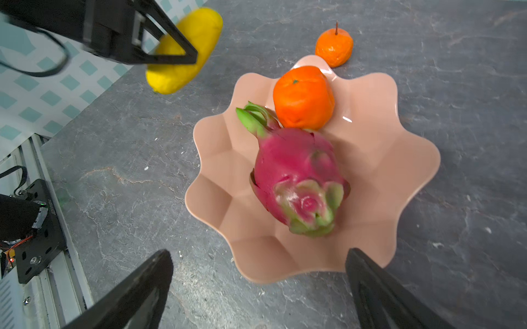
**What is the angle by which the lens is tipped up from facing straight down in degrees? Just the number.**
30

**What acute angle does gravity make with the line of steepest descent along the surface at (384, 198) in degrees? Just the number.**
49

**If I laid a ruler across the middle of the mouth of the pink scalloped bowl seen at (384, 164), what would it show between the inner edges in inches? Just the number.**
9

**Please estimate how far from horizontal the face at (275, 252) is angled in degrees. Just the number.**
51

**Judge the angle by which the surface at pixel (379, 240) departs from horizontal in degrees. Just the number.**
50

